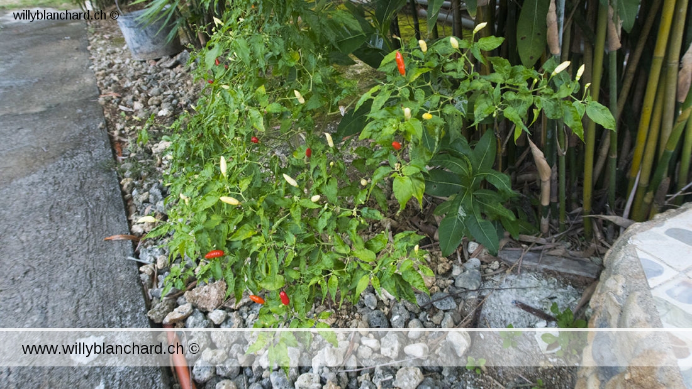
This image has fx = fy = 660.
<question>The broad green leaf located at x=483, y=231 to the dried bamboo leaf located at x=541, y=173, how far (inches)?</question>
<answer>7.4 in</answer>
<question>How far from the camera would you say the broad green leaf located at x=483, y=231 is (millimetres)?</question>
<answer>1507 mm</answer>
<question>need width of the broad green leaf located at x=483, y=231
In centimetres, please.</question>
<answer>5.2 cm</answer>
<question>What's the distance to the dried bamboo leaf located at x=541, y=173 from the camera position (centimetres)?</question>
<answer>149.0 cm</answer>
